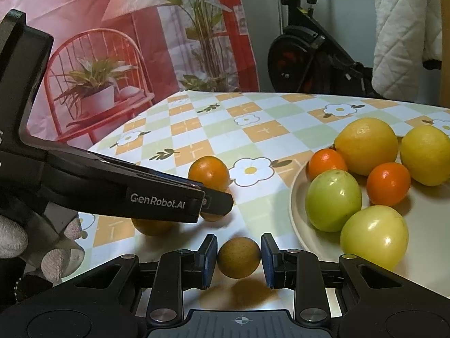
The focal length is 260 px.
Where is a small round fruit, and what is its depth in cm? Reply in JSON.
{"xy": [239, 258], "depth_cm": 12.9}
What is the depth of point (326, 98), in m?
0.431
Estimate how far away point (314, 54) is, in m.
1.053
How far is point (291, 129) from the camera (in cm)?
35.5
